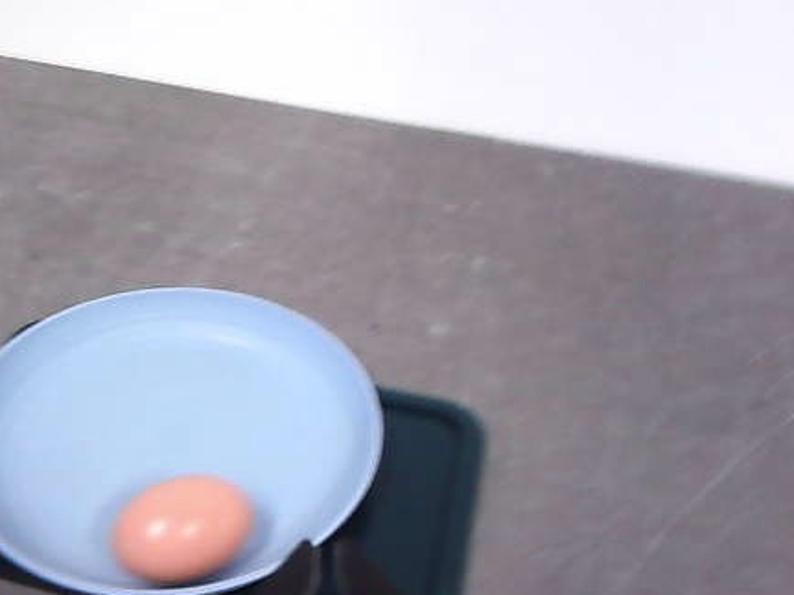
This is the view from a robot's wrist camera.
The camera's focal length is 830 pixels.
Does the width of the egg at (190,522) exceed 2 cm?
yep

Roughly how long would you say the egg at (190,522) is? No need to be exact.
roughly 6 cm

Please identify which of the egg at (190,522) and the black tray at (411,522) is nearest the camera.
the egg

